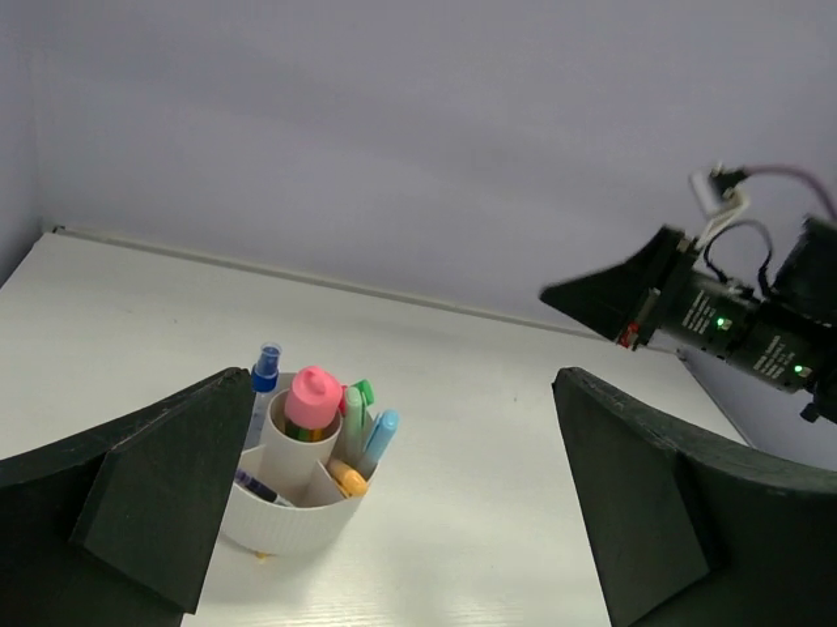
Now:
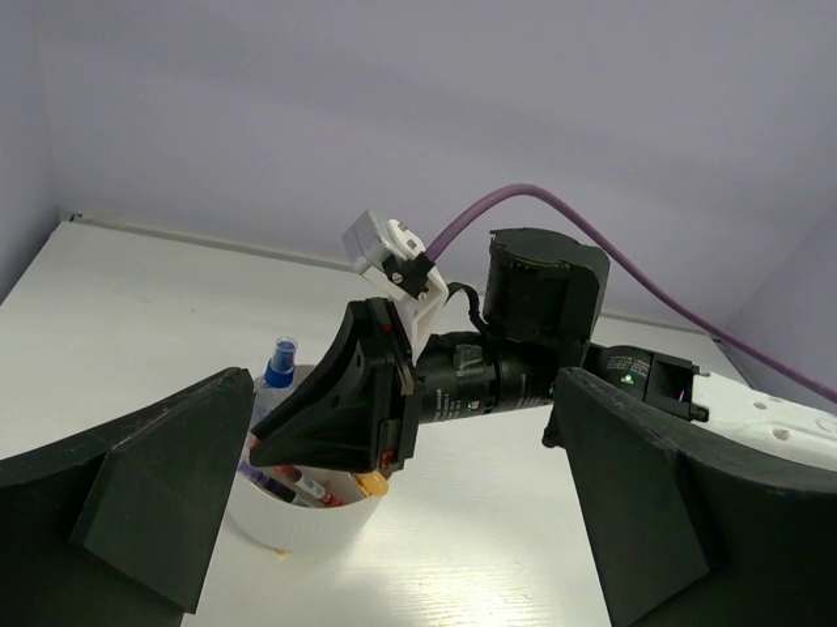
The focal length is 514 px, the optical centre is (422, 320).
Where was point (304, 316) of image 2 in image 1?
[285, 329]
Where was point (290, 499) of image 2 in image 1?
[272, 500]
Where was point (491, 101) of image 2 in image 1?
[468, 126]
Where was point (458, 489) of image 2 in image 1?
[435, 496]
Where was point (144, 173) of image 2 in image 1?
[130, 187]
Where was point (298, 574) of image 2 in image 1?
[278, 576]
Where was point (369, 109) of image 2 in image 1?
[352, 130]
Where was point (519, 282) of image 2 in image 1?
moved
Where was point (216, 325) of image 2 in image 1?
[198, 336]
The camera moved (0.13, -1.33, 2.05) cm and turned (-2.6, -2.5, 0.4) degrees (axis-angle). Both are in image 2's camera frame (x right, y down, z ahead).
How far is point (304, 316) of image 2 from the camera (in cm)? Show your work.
In image 1: (285, 329)
Lens distortion: small
Without the rotation = (285, 329) rotated by (2.6, 2.5, -0.4) degrees = (309, 307)
Parallax in y = 307 − 316 = -9 px, too small to triangulate
Estimated depth ≈ 65.7 cm
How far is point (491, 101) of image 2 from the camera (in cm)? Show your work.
In image 1: (468, 126)
Lens distortion: small
Without the rotation = (468, 126) rotated by (2.6, 2.5, -0.4) degrees = (490, 97)
Parallax in y = 97 − 101 = -4 px, too small to triangulate
Estimated depth ≈ 68.8 cm
